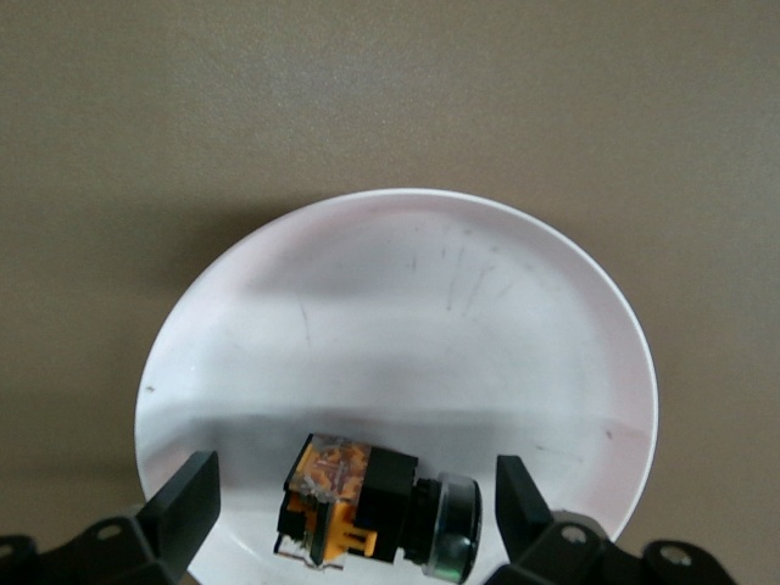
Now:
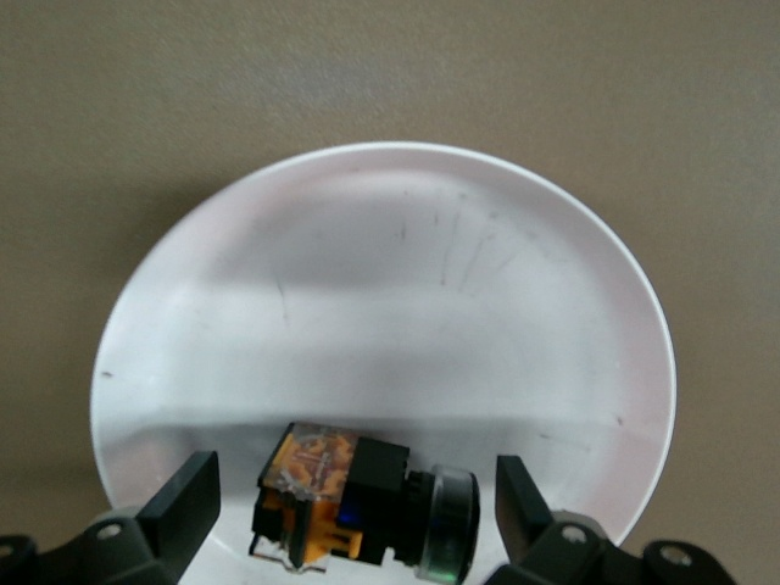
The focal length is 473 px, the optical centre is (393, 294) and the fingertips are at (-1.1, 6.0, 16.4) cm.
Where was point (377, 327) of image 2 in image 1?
[389, 345]
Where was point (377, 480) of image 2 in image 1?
[390, 486]
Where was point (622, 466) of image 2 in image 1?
[611, 475]
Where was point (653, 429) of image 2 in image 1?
[639, 443]
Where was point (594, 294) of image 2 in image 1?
[584, 320]
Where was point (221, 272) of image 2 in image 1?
[251, 297]
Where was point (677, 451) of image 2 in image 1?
[662, 461]
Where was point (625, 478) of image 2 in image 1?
[614, 486]
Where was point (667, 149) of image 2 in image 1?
[648, 191]
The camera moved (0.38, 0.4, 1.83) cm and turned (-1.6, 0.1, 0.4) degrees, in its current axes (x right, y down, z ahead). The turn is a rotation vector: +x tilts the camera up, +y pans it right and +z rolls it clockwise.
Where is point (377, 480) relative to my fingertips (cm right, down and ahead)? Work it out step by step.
Match in image 1: (390, 486)
Lens distortion: small
Without the rotation = (390, 486) rotated by (1.6, -0.1, -0.4) degrees = (390, 471)
Shift in x = 390 - 377 = 13 px
Pixels from centre = 390 - 393 = -3 px
Depth = (focal length * move right - pixels from centre * move ahead) / shift = (473 * 0.38 - (-3) * 1.83) / 13 = (179.74 - (-5.49)) / 13 = 185.23 / 13 = 14.2 cm
Right of the camera = (x - centre x) * depth / focal length = (377 - 393) * 14.2 / 473 = -0.5 cm
Down from the camera = (y - centre y) * depth / focal length = (480 - 294) * 14.2 / 473 = 5.6 cm
From the fingertips = (right, down, depth) - fingertips = (-0.5, 5.6, 14.2) - (-1.1, 6.0, 16.4) = (0.6, -0.4, -2.2) cm
Between the fingers? yes
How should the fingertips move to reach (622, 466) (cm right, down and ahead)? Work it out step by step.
Match in image 1: (611, 475)
Lens distortion: small
Without the rotation = (611, 475) rotated by (1.6, -0.1, -0.4) degrees = (609, 458)
Shift in x = 609 - 622 = -13 px
Pixels from centre = 609 - 393 = 216 px
Depth = (focal length * move right - pixels from centre * move ahead) / shift = (473 * 0.38 - 216 * 1.83) / (-13) = (179.74 - 395.28) / (-13) = -215.54 / (-13) = 16.6 cm
Right of the camera = (x - centre x) * depth / focal length = (622 - 393) * 16.6 / 473 = 8.0 cm
Down from the camera = (y - centre y) * depth / focal length = (466 - 294) * 16.6 / 473 = 6.0 cm
From the fingertips = (right, down, depth) - fingertips = (8.0, 6.0, 16.6) - (-1.1, 6.0, 16.4) = (9.1, 0.0, 0.2) cm
Between the fingers? no
